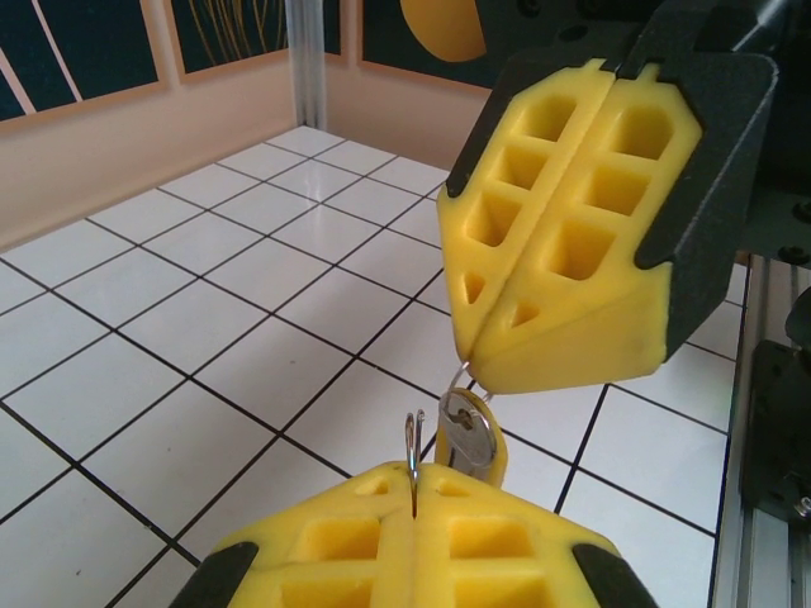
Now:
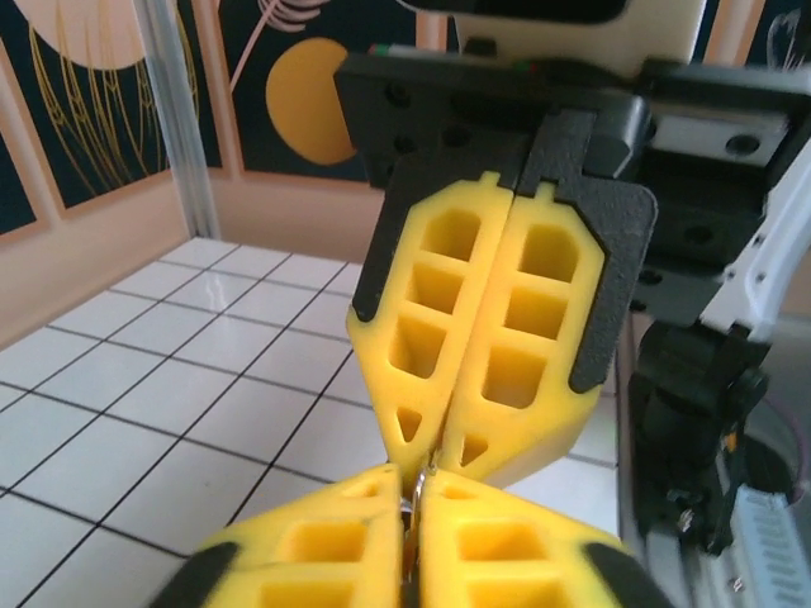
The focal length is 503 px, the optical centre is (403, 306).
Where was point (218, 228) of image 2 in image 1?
[326, 120]
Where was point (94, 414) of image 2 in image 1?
[193, 277]
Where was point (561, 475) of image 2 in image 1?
[661, 429]
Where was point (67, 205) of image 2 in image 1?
[187, 70]
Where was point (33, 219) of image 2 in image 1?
[155, 79]
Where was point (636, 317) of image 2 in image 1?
[773, 282]
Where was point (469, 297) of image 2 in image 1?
moved
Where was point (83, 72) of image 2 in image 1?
out of view
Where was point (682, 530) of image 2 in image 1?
[799, 515]
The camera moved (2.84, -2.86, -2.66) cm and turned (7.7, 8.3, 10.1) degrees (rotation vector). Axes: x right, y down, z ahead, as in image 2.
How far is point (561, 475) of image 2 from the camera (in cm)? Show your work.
Match in image 1: (661, 429)
Lens distortion: small
Without the rotation = (661, 429) rotated by (-7.7, -8.3, -10.1) degrees = (605, 452)
Disparity in x = 605 - 561 = 44 px
Pixels from centre = 605 - 403 = 202 px
Depth = (focal length × move right - pixels from centre × move ahead) / disparity = (503 × 2.84 - 202 × (-2.66)) / 44 = (1428.52 - (-537.32)) / 44 = 1965.84 / 44 = 44.7 cm
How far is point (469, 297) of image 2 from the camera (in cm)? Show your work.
Match in image 1: it moved, so can't triangulate
Depth ≈ 9.9 cm
